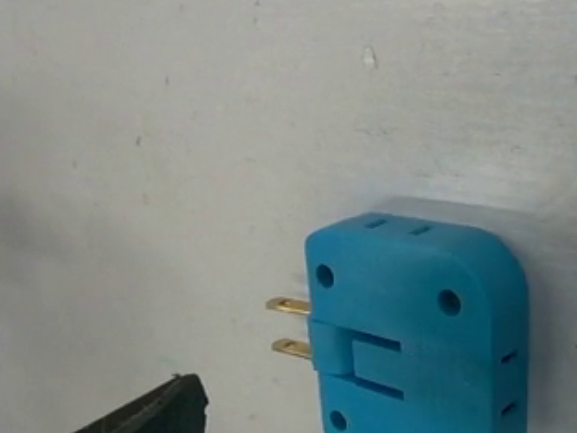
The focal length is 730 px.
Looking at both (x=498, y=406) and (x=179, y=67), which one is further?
(x=179, y=67)

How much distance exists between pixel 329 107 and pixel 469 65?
0.137ft

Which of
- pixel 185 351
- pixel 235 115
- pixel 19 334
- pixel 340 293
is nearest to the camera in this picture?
pixel 340 293

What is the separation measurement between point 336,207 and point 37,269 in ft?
0.596

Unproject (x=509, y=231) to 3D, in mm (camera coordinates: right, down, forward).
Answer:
(47, 3, 152)

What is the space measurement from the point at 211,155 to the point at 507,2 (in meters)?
0.105

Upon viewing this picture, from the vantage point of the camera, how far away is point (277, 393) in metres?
0.225

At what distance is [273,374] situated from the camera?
225 millimetres

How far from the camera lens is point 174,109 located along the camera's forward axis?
228mm

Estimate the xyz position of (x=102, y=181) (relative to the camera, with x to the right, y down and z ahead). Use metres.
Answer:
(-0.063, -0.011, 0.268)

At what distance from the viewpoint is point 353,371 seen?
0.177 meters

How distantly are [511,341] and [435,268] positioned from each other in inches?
0.89

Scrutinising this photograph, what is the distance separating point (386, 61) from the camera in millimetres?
166

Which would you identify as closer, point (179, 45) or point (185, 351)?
point (179, 45)

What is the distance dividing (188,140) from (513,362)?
0.121m

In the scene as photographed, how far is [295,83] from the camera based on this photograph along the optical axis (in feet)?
0.619

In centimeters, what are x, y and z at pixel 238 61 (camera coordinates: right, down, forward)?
(-1.2, -4.0, 20.2)

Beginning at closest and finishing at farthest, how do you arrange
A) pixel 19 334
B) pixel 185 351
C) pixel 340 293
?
pixel 340 293 → pixel 185 351 → pixel 19 334

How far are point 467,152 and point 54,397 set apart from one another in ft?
0.860

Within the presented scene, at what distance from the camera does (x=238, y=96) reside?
0.673 ft

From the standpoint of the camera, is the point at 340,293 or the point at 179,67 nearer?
the point at 340,293

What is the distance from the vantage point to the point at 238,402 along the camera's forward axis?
0.796ft

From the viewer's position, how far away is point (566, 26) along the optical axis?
0.438ft
